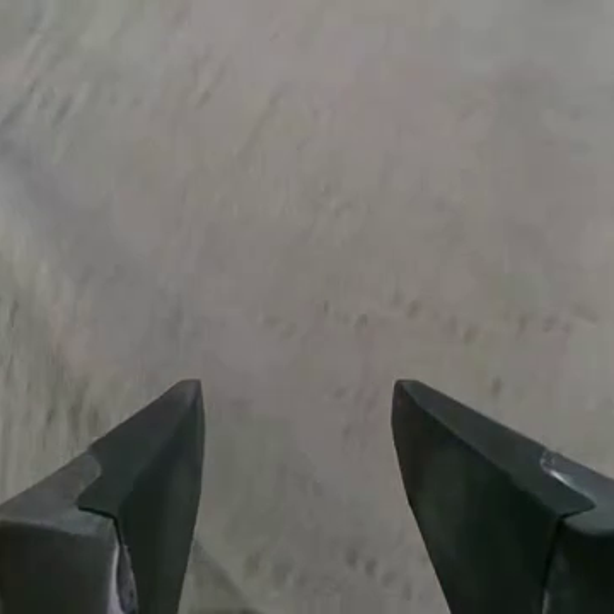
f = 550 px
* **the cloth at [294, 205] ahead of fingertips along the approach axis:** 6.5 centimeters.
